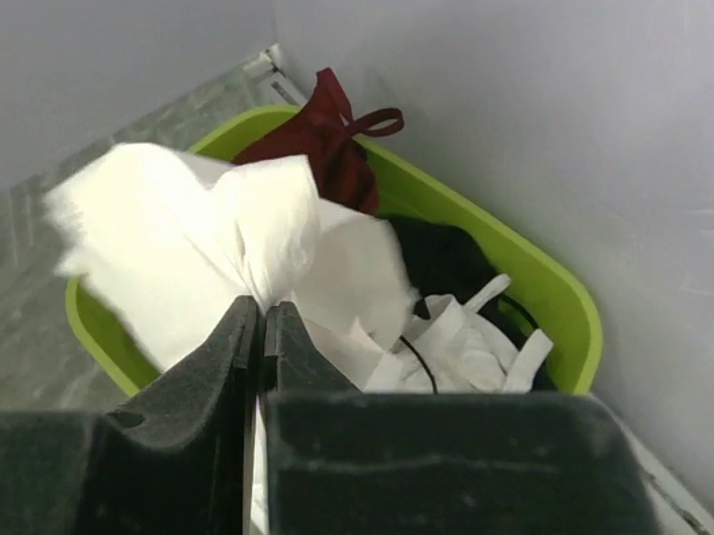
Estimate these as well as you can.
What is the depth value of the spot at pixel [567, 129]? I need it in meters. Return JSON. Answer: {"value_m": 0.399}
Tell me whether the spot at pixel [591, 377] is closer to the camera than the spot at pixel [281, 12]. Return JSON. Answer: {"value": true}
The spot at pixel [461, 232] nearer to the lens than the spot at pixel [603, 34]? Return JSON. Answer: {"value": false}
